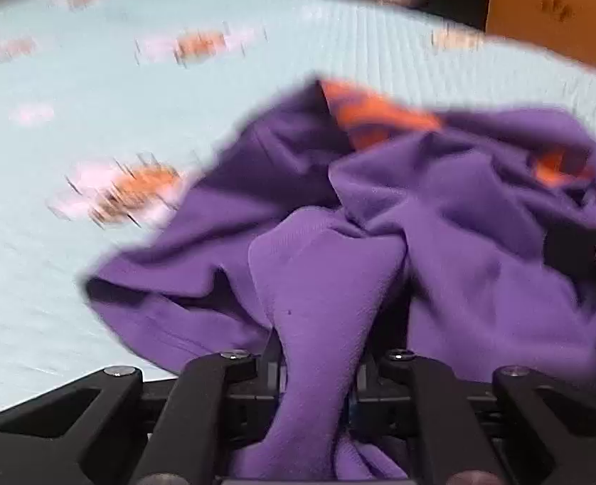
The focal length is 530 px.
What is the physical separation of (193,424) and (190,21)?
0.782 m

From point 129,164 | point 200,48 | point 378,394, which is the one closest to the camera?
point 378,394

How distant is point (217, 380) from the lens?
3.72 inches

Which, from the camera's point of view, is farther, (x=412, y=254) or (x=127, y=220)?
(x=127, y=220)

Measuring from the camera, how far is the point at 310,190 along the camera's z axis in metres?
0.289

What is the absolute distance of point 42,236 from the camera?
12.56 inches

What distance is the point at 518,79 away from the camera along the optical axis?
0.519 metres

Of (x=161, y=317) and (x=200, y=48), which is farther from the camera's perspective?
(x=200, y=48)

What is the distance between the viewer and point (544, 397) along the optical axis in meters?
0.085

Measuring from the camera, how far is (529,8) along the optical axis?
1341 mm

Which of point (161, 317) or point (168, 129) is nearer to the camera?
point (161, 317)

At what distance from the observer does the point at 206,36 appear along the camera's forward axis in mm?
673

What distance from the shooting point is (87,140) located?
1.418 ft

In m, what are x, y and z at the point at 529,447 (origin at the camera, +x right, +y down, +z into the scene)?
(0.035, 0.032, 0.072)

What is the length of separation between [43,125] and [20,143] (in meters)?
0.040

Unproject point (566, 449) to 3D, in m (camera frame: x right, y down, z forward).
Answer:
(0.038, 0.031, 0.065)

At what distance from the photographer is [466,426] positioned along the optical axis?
0.247 ft

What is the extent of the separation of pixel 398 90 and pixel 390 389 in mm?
439

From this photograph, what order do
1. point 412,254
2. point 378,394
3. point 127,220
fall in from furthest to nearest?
point 127,220, point 412,254, point 378,394

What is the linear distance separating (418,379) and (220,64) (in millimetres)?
543

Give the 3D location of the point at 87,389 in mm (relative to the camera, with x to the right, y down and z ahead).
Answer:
(-39, 28, 89)

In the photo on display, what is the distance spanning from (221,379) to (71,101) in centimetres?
51.0

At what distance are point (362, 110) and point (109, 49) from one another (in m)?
0.527
